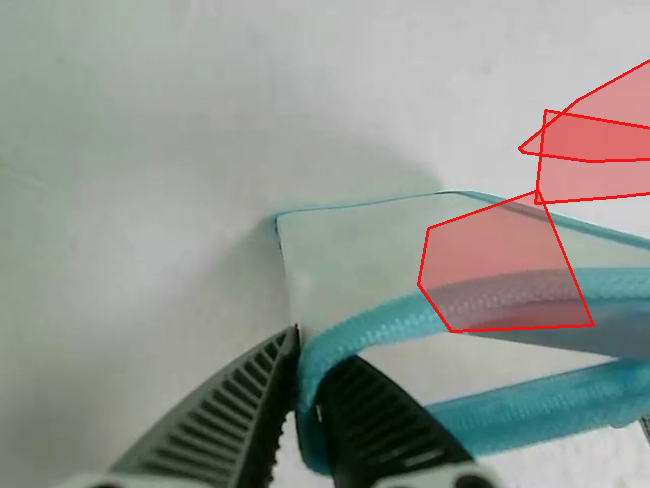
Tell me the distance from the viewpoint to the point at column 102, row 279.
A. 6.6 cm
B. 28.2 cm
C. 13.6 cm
B. 28.2 cm
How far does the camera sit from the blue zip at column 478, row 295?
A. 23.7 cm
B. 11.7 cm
B. 11.7 cm
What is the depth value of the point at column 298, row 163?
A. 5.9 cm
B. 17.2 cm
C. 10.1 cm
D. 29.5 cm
D. 29.5 cm
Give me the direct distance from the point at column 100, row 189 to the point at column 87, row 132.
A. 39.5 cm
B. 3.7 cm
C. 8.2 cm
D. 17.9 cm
B. 3.7 cm
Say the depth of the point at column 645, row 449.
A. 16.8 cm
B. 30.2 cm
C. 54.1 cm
B. 30.2 cm
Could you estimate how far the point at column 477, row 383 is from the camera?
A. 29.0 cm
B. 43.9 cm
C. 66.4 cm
A. 29.0 cm
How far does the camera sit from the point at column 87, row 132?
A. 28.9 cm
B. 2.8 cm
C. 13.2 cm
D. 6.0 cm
A. 28.9 cm
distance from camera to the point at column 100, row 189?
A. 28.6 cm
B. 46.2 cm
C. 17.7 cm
A. 28.6 cm
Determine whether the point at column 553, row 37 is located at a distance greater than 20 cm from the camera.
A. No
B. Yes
B. Yes
